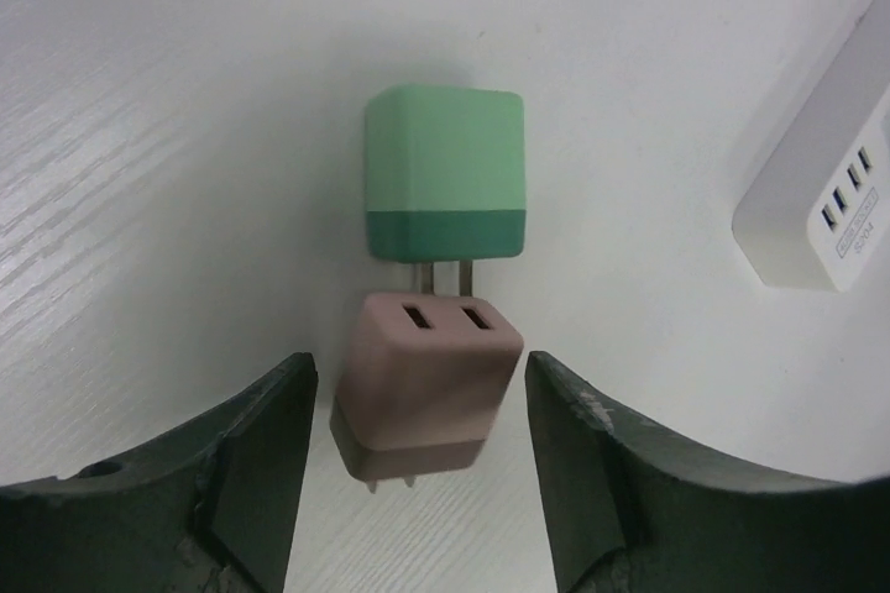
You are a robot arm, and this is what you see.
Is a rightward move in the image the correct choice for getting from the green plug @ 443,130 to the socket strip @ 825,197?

yes

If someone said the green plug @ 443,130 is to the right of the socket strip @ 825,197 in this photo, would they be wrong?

yes

